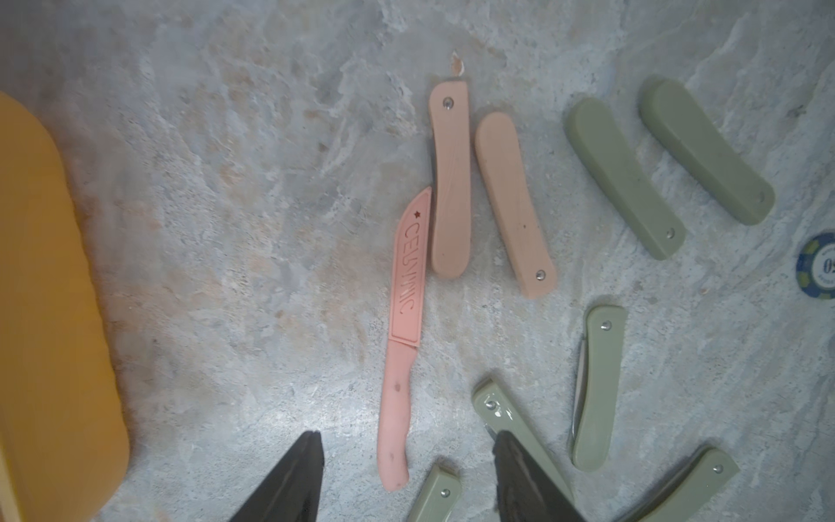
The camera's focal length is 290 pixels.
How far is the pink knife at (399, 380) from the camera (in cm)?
16.9
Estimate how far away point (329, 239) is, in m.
0.175
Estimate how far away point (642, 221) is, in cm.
17.3
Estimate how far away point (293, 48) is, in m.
0.165
